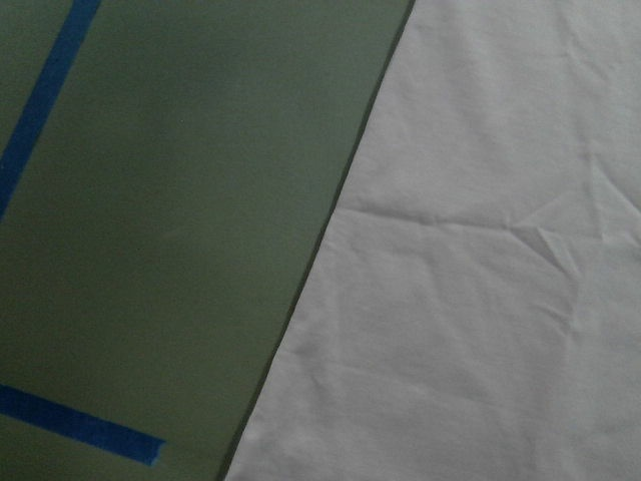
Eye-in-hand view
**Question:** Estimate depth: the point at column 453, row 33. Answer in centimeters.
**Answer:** About 19.6 centimeters from the camera.

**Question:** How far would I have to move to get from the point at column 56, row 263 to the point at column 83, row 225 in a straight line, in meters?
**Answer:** Approximately 0.017 meters.

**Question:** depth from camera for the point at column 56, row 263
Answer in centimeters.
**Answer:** About 17.7 centimeters from the camera.

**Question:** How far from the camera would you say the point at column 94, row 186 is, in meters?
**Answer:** Close to 0.181 meters.

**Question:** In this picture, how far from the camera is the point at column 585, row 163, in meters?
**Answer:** 0.192 meters or so.

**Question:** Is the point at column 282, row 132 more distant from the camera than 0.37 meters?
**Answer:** No.

